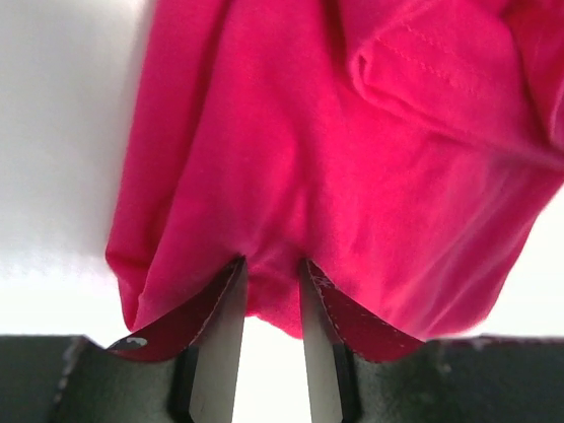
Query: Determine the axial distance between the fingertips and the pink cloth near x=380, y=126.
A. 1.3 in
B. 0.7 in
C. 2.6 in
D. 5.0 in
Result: A
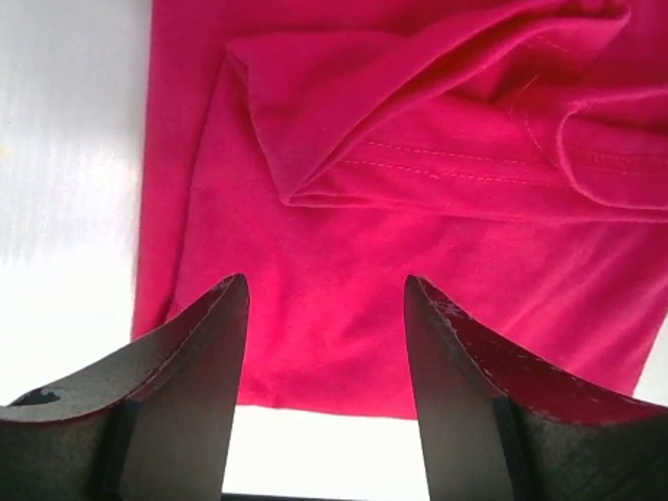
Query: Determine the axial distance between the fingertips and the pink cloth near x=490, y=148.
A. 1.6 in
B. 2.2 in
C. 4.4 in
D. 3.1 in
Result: B
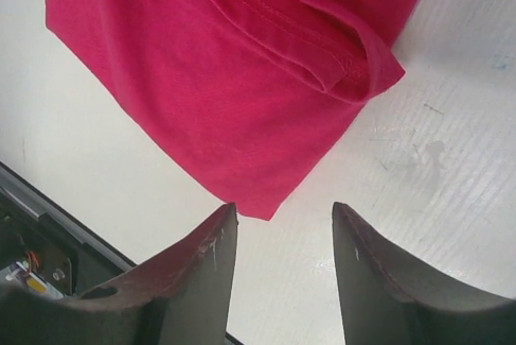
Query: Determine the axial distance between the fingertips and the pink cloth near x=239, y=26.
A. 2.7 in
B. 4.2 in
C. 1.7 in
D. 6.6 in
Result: B
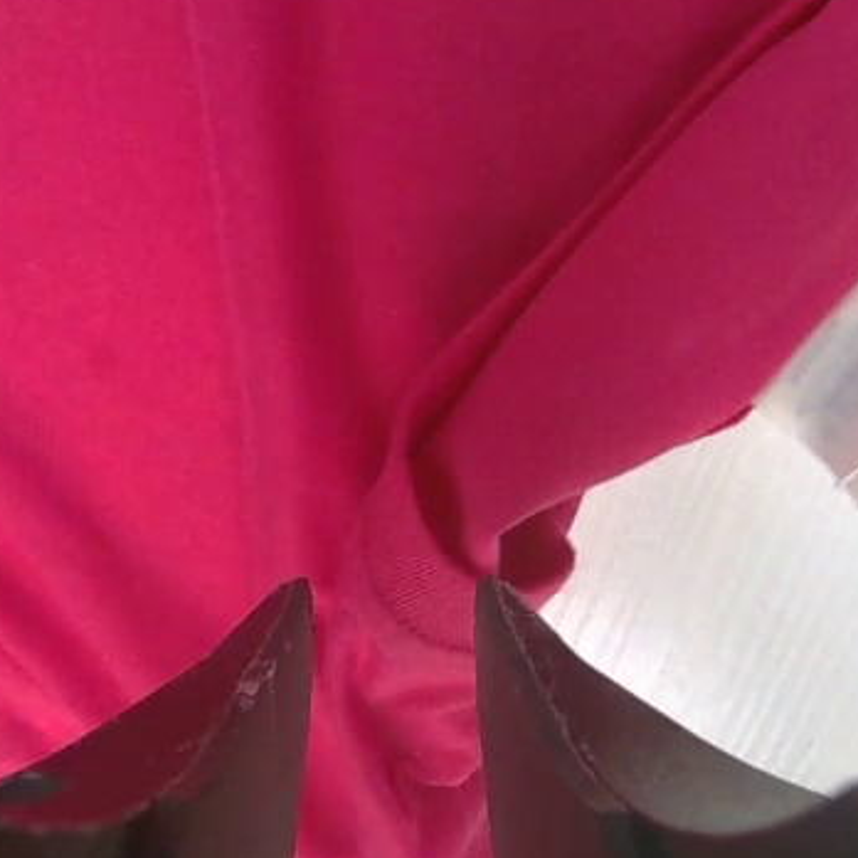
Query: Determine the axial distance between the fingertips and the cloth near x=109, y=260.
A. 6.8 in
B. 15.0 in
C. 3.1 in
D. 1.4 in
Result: C
